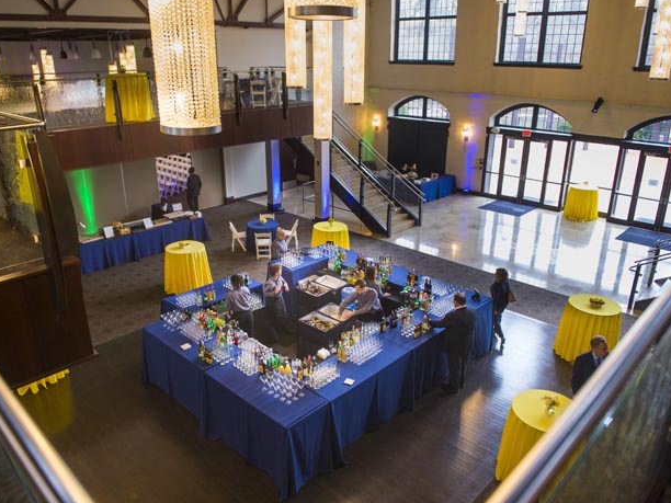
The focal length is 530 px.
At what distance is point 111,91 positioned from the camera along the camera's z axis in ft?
37.6

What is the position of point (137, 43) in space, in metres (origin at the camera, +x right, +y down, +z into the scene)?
(-6.62, -6.97, 17.70)

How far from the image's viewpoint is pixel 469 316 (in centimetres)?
763

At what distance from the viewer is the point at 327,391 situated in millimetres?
6540

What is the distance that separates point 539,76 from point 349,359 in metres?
14.0

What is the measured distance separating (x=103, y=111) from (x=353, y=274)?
673 centimetres

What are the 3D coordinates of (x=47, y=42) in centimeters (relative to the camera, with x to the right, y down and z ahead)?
(-907, -660, 1662)

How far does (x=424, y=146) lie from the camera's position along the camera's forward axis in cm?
2072

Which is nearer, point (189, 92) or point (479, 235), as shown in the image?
point (189, 92)

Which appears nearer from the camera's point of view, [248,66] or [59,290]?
[59,290]

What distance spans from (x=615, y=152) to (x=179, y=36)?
16.7m

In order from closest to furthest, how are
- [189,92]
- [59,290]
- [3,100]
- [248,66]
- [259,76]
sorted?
[189,92]
[59,290]
[3,100]
[259,76]
[248,66]

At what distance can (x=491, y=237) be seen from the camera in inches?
595

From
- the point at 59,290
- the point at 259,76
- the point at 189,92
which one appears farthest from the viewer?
the point at 259,76

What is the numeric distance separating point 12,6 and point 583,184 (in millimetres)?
16155

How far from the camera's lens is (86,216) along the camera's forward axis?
14932 millimetres

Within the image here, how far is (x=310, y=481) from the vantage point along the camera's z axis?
6422 mm

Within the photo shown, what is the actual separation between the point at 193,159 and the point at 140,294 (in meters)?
6.98

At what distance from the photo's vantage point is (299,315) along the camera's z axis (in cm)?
995

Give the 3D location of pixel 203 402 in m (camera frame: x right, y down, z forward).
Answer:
(-1.73, 1.98, 6.97)

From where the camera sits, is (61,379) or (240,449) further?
(61,379)

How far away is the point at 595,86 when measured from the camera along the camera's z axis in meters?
16.4

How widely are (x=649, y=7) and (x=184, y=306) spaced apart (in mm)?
14861
